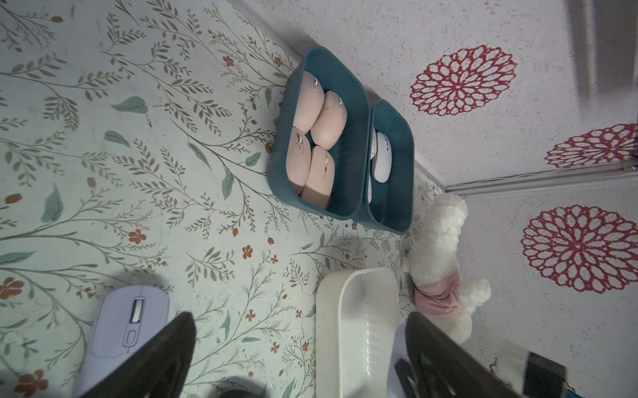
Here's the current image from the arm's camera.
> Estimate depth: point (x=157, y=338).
0.077 meters.
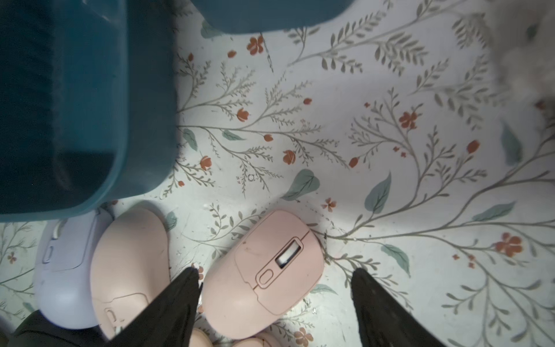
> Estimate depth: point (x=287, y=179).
0.168 meters.
